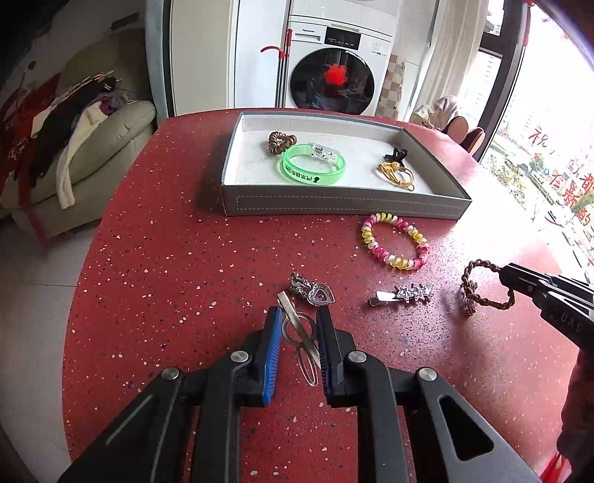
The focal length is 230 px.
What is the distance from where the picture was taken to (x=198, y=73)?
67.7cm

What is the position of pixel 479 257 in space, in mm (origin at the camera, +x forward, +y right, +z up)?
(215, 217, -4)

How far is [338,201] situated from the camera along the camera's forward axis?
0.21 meters

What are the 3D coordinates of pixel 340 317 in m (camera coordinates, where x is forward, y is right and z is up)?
(0.157, 0.029, -0.045)

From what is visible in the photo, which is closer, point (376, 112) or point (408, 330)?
point (408, 330)

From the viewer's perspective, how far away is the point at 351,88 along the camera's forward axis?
1.05m

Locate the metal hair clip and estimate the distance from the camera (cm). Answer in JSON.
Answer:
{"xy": [302, 336], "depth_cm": 12.3}

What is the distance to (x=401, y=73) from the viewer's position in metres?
1.00

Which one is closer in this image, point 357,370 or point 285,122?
point 357,370

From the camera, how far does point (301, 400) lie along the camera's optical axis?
120 mm

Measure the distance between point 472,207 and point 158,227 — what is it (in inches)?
16.86

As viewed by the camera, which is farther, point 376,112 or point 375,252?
point 376,112

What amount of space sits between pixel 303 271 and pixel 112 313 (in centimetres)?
16.3

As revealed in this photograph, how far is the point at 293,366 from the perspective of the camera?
0.436ft

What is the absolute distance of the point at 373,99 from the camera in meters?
1.11

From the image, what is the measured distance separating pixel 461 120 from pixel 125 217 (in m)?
1.17

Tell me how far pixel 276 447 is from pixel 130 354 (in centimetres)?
11.7

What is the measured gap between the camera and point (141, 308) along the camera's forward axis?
0.14m
